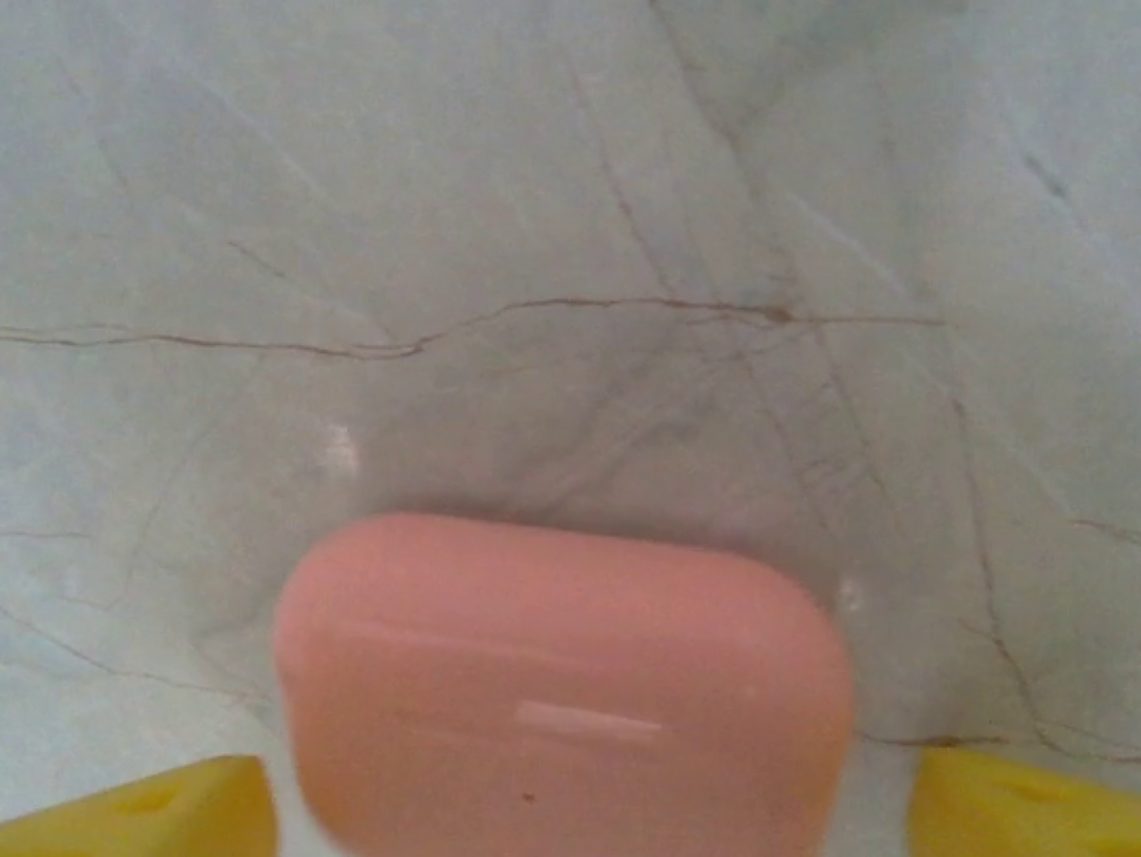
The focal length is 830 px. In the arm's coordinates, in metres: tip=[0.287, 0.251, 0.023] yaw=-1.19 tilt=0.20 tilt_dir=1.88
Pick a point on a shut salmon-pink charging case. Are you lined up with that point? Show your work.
Shut salmon-pink charging case: pixel (565, 714)
Spot straight below the gripper: (588, 797)
Offset right in the image ≈ -0.001 m
Offset up in the image ≈ 0.020 m
Image right, in the arm's axes = (cos(yaw), sin(yaw)) = (cos(-1.19), sin(-1.19)) = (0.372, -0.928)
Image up, in the arm's axes = (-sin(yaw), cos(yaw)) = (0.928, 0.372)
Move = offset right × image right + offset up × image up = -0.001 × (0.372, -0.928) + 0.020 × (0.928, 0.372) = (0.018, 0.008) m
New position = tip + move = (0.287, 0.251) + (0.018, 0.008) = (0.305, 0.259) m
Distance to move = √(0.018² + 0.008²) = 0.01970 m
Lined up (within 0.02 m)? 0.01970 < 0.02, so yes
